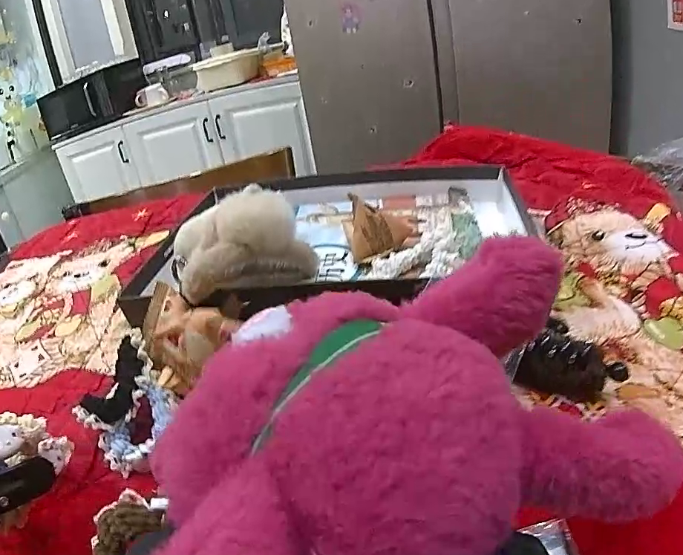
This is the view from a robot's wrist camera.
Prompt: Could you estimate how far the magenta plush bear at pixel (382,463) is from the camera?
1: 7.5cm
2: 11.6cm
3: 4.8cm
4: 3.1cm
Response: 1

Prompt: Of the two, point (88,252) and point (228,381), which one is farther back?
1: point (228,381)
2: point (88,252)
Response: 2

Prompt: What depth would a depth sensor at the camera report for point (525,276)?
1: 11.1cm
2: 16.9cm
3: 7.3cm
Response: 1

Prompt: Find the depth of point (570,124).
1: 116.0cm
2: 15.6cm
3: 59.4cm
4: 30.4cm
Response: 1

Prompt: What's nearer the camera in this picture, point (580,337) or point (487,487)?
1: point (580,337)
2: point (487,487)
Response: 2

Prompt: what's the real distance the magenta plush bear at pixel (382,463) to point (228,381)
1: 5.6cm
2: 1.7cm
3: 2.5cm
4: 3.8cm
Response: 4

Prompt: Please verify whether the lens is less than 3.5cm from point (522,495).
1: Yes
2: No
Response: 2

